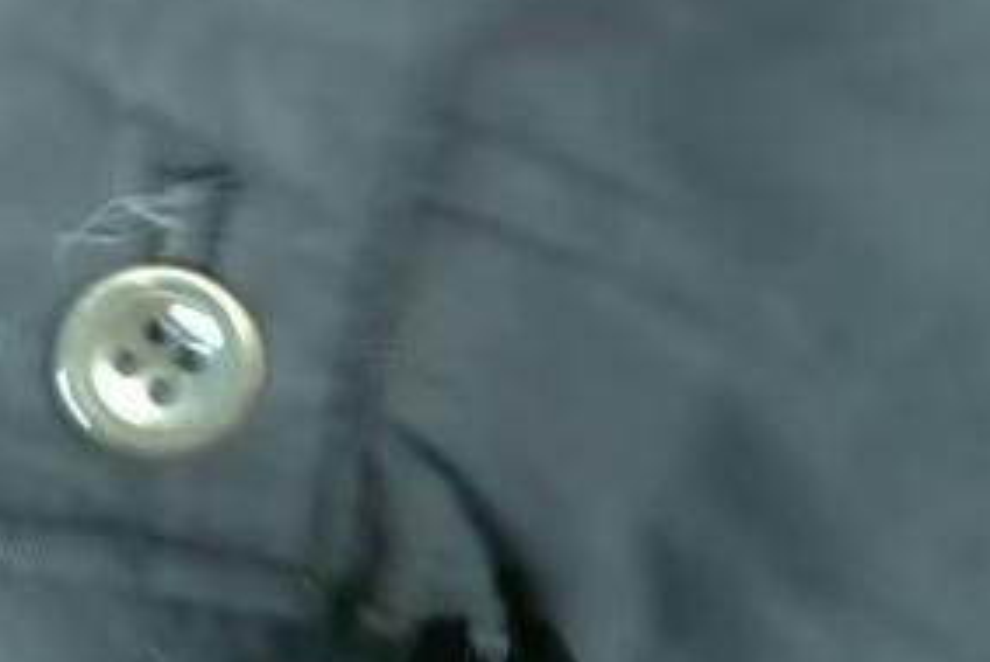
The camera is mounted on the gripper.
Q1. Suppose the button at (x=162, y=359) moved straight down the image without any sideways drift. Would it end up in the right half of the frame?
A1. no

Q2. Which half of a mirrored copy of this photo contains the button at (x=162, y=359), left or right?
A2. right

